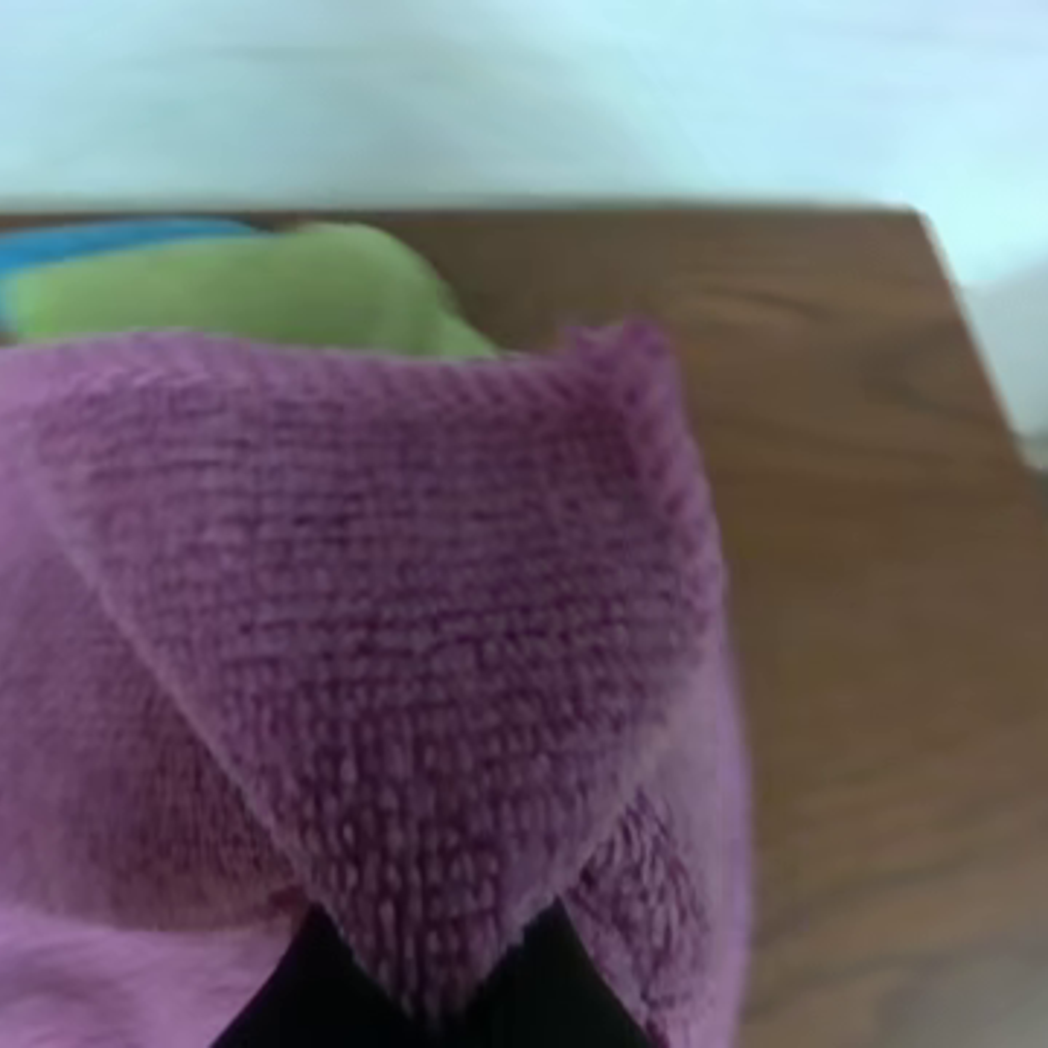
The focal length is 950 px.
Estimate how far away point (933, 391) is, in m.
0.451
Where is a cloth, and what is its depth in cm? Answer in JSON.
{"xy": [315, 286], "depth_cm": 30.8}
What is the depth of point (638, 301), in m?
0.422
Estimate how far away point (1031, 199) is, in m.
0.523
